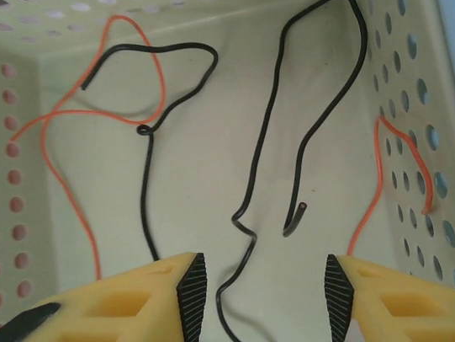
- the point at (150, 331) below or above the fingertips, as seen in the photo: below
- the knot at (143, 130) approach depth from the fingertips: 9.8 centimetres
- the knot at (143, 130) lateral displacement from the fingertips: 6.8 centimetres left
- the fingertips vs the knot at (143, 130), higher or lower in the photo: lower
